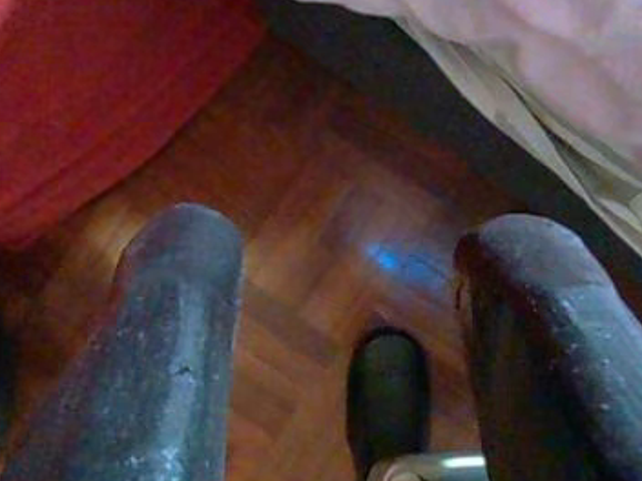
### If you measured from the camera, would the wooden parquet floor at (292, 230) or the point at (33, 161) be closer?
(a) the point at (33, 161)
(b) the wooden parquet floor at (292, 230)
a

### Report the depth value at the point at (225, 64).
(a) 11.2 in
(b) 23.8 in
b

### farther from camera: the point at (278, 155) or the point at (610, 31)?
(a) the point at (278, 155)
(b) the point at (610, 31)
a

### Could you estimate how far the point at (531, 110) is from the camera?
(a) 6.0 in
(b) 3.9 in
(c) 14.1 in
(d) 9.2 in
c

